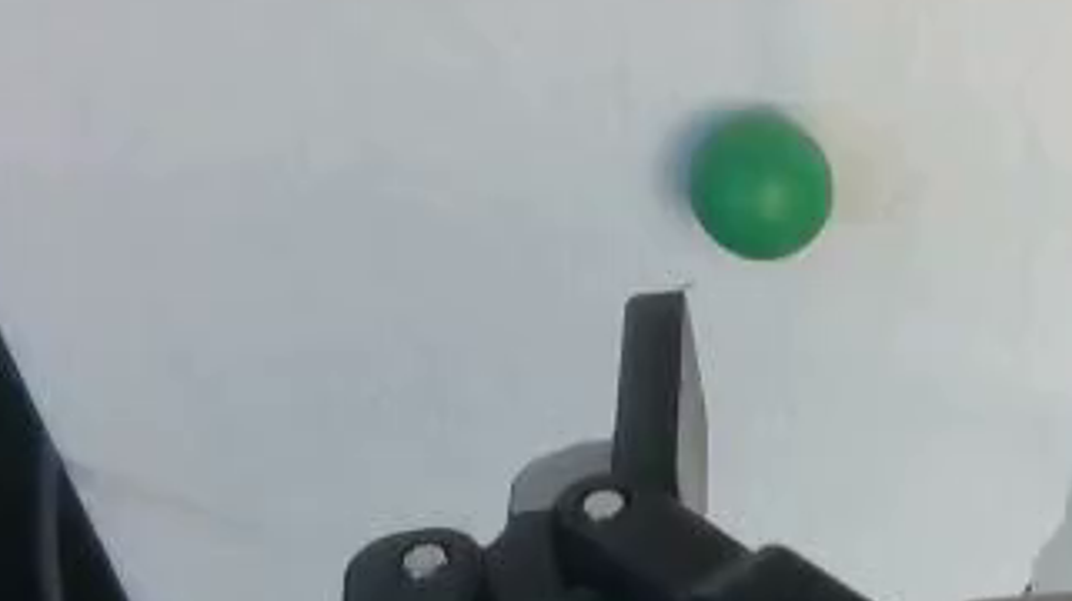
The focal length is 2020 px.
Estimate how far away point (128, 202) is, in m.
0.648
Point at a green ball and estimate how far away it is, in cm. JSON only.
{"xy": [756, 178], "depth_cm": 59.2}
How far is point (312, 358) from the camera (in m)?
0.695
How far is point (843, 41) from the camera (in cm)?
60.0
